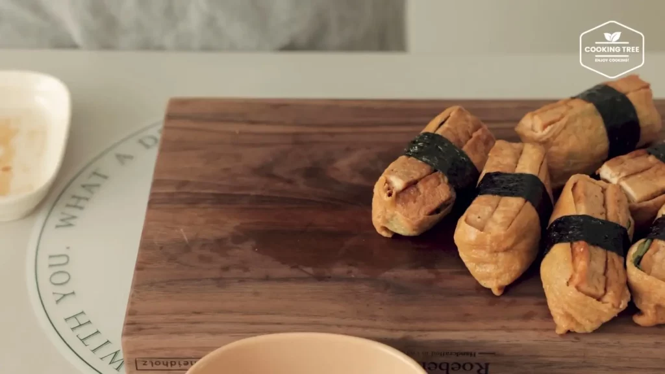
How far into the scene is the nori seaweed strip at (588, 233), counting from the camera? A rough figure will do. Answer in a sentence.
Relative to the camera, the nori seaweed strip at (588, 233) sits at a depth of 537 mm.
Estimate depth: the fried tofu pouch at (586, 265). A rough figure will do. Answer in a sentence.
Measured from the camera, the fried tofu pouch at (586, 265) is 525 mm away.
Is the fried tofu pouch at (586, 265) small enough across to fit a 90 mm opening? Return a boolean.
True
